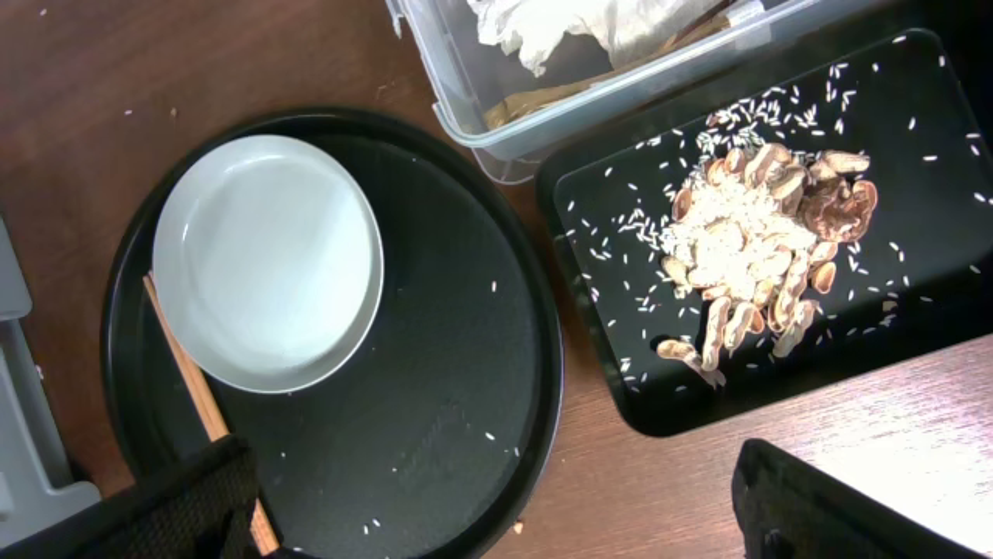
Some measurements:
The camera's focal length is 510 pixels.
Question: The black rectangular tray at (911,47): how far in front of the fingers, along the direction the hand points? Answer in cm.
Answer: 26.6 centimeters

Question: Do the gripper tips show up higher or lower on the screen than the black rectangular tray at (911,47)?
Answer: lower

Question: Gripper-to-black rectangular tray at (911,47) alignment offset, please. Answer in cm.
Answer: right by 25.4 centimeters / up by 7.3 centimeters

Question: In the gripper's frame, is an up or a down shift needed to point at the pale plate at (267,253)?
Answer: down

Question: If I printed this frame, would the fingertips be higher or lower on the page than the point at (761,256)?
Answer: lower

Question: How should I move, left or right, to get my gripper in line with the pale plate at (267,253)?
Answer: left

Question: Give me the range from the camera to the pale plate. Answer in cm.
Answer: 38.2 centimeters

